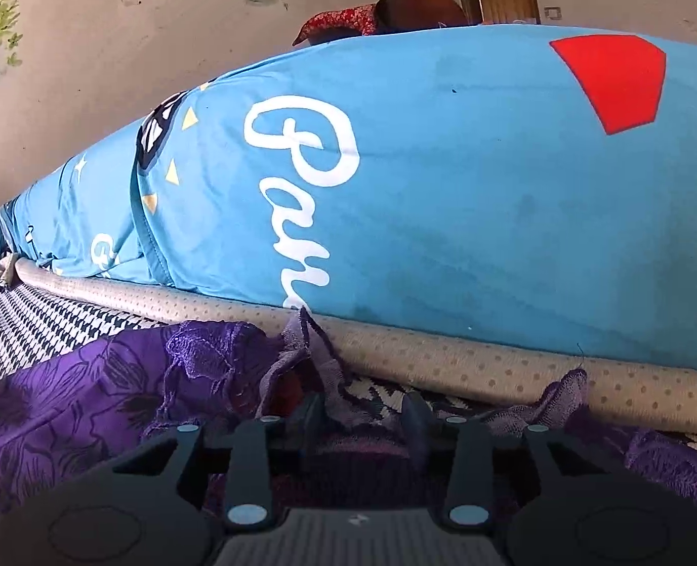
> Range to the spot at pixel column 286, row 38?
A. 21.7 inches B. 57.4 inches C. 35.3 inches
B. 57.4 inches
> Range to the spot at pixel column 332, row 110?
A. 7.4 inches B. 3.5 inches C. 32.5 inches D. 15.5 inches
A. 7.4 inches
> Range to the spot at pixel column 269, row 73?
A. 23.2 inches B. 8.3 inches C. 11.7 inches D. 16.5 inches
B. 8.3 inches
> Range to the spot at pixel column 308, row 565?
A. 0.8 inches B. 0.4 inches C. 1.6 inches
C. 1.6 inches
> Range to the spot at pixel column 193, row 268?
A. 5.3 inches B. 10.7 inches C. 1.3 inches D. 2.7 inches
B. 10.7 inches
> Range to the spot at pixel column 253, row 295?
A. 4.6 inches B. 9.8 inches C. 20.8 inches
B. 9.8 inches
